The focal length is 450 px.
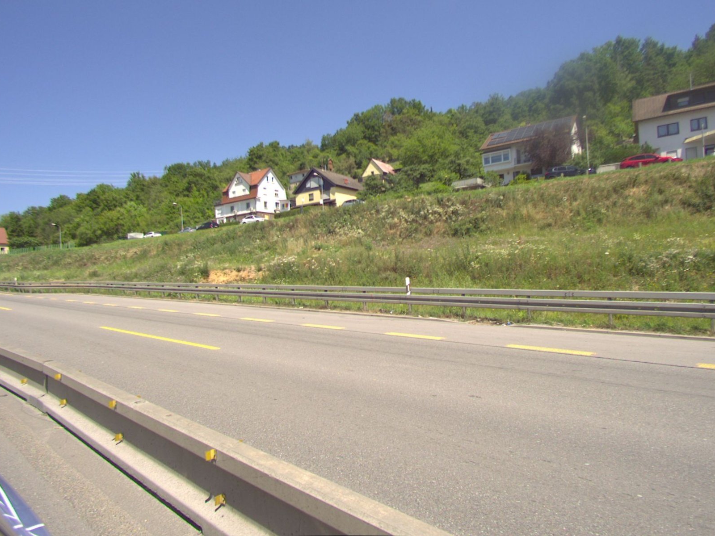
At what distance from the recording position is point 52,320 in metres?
15.5

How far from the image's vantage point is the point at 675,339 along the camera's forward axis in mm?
9416

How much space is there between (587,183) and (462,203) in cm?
975

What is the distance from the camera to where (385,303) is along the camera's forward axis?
15.2 metres

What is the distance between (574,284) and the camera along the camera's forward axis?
15.5 meters

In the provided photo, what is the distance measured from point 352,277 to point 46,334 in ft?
44.6

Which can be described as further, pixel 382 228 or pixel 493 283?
pixel 382 228

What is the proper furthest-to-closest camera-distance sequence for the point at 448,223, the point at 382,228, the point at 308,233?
1. the point at 308,233
2. the point at 382,228
3. the point at 448,223

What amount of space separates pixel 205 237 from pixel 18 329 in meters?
53.4

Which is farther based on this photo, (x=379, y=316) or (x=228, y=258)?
(x=228, y=258)

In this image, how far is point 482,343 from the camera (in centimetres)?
908

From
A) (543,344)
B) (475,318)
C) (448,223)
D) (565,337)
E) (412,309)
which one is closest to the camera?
(543,344)

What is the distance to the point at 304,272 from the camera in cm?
2492

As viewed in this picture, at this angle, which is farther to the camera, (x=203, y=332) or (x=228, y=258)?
(x=228, y=258)

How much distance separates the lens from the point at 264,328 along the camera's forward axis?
12.1 meters

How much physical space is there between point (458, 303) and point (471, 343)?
14.3ft

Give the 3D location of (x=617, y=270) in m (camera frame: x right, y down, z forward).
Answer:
(8.85, 0.08, 15.25)

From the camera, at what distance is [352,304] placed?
19685 millimetres

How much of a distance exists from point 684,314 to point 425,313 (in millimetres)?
6831

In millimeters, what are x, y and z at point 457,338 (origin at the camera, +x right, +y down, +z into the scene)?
(2186, 1501, 9767)

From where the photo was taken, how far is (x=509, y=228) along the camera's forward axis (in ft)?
113

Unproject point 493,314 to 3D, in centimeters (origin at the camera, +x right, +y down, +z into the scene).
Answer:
(428, 142, 1407)

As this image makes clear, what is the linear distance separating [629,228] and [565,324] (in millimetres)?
22183
